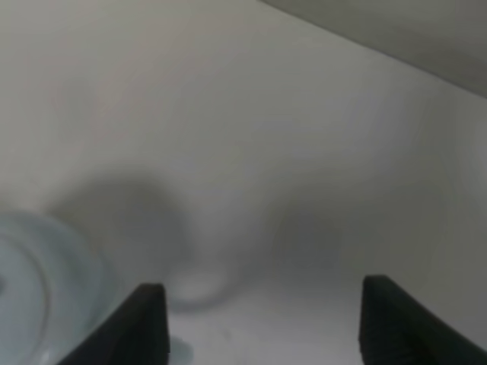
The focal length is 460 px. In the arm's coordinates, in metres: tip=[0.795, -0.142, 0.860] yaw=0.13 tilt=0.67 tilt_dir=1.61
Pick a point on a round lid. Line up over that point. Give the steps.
Round lid: at (24, 294)
Where the gripper would land: (229, 304)
Error right in the picture ≈ -0.088 m
Error up in the picture ≈ 0.004 m
Picture right, in the arm's axes = (cos(yaw), sin(yaw)) = (cos(0.13), sin(0.13)) = (0.992, 0.130)
Picture up, in the arm's axes = (-sin(yaw), cos(yaw)) = (-0.130, 0.992)
Move = error right × picture right + error up × picture up = -0.088 × (0.992, 0.130) + 0.004 × (-0.130, 0.992) = (-0.088, -0.007) m
Goal = tip + move = (0.795, -0.142) + (-0.088, -0.007) = (0.707, -0.149) m
Length of the move = √((-0.088)² + (-0.007)²) = 0.088 m
Lined up before moving (within 0.02 m)? 0.088 ≥ 0.02, so no
